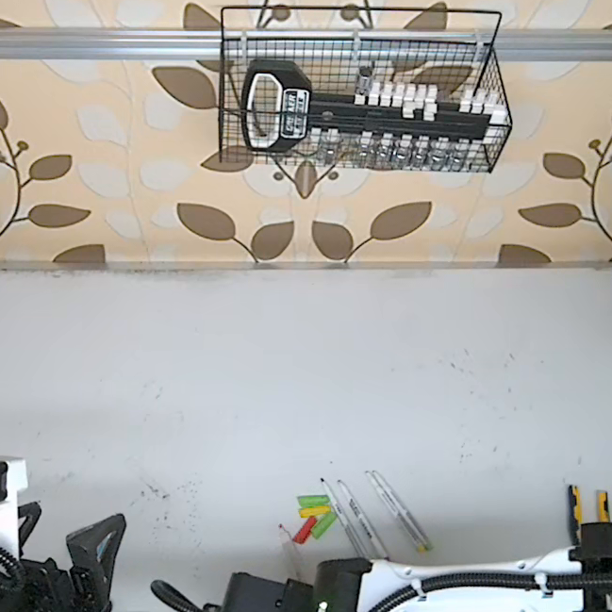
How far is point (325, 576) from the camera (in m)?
0.61
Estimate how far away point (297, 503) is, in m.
0.94
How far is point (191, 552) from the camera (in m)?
0.89
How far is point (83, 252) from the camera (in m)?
1.25
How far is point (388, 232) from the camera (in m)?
1.22
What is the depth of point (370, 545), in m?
0.91
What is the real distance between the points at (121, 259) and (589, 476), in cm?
85.3
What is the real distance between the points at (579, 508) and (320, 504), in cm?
34.5
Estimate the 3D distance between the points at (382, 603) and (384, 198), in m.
0.78
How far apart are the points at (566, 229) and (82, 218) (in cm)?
84.2
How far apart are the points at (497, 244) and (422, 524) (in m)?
0.57
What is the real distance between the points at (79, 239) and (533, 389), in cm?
80.7
